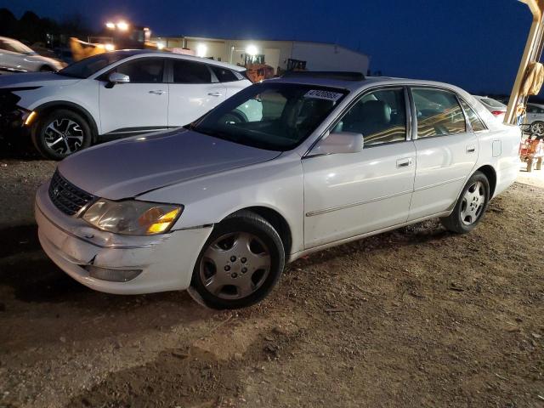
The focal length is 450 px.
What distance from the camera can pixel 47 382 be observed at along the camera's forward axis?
228cm

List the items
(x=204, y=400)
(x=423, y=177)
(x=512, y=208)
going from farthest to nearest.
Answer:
1. (x=512, y=208)
2. (x=423, y=177)
3. (x=204, y=400)

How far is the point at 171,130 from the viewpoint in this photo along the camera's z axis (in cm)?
401

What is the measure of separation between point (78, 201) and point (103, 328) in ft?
2.59

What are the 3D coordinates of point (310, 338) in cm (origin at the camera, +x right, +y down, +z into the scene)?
(24, 85, 285)

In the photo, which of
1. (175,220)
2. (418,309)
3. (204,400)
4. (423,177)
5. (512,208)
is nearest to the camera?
(204,400)

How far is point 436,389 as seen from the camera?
248 centimetres

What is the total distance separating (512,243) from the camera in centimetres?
484

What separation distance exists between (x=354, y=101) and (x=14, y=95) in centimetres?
480

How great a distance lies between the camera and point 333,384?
96.3 inches

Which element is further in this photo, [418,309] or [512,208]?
[512,208]

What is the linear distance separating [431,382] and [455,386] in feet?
0.43

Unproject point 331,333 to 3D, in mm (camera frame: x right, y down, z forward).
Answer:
(386, 835, 2922)

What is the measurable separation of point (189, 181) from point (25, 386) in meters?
1.36

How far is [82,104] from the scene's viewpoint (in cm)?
626

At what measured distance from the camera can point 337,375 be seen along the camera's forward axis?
99.5 inches

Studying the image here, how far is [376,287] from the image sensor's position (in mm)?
3613

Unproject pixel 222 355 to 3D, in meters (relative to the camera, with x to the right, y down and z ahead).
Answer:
(-0.29, 0.88, 2.62)

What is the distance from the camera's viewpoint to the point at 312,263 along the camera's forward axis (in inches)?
155

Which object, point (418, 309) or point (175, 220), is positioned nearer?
point (175, 220)

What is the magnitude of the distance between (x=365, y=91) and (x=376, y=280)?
5.08 feet

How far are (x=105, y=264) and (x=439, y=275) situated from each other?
2.76m

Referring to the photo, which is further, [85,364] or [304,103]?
[304,103]
